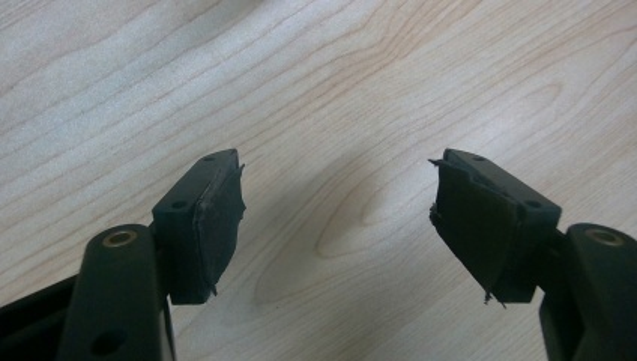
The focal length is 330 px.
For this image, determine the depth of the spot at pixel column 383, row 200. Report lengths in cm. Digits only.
13.5

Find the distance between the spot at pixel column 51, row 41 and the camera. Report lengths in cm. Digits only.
11.7

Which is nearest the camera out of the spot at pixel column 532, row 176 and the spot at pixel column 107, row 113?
spot at pixel column 107, row 113

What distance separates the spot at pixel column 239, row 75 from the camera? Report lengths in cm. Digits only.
12.5

